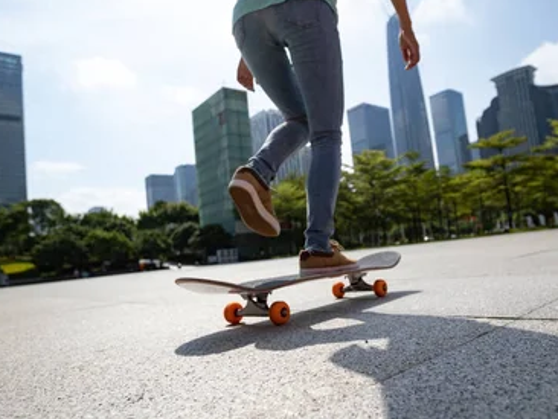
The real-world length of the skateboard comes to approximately 0.7m.
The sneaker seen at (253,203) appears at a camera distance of 1.7m.
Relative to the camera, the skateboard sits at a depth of 1.6m.
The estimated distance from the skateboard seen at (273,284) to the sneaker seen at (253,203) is 0.3m.
